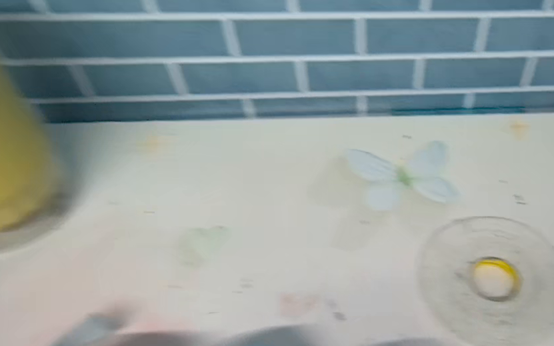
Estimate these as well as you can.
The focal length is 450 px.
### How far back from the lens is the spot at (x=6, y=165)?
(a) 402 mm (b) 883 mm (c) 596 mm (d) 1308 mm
(a)

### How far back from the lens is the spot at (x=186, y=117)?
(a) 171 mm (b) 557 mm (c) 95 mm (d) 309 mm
(b)

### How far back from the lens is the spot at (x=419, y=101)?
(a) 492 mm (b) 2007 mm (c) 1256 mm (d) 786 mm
(a)

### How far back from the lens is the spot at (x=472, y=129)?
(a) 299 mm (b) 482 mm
(b)

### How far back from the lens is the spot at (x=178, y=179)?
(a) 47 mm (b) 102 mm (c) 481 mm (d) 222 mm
(c)

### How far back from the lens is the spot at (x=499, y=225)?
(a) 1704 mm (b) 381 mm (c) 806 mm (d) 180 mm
(b)

